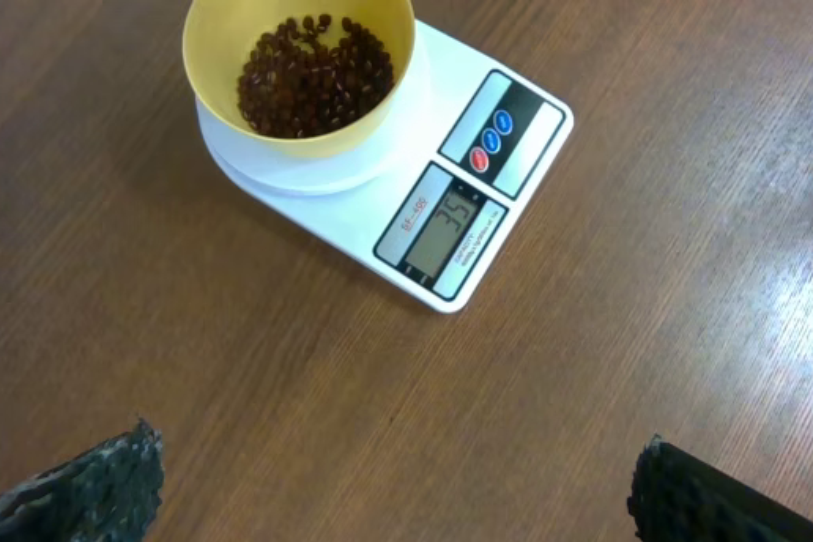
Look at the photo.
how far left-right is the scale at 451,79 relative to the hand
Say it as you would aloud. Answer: twenty-eight millimetres right
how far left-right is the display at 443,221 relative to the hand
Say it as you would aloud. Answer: twenty-two millimetres right
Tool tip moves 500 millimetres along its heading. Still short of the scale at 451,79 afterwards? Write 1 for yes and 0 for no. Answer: 0
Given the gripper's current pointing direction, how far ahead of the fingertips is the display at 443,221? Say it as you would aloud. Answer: two hundred nineteen millimetres
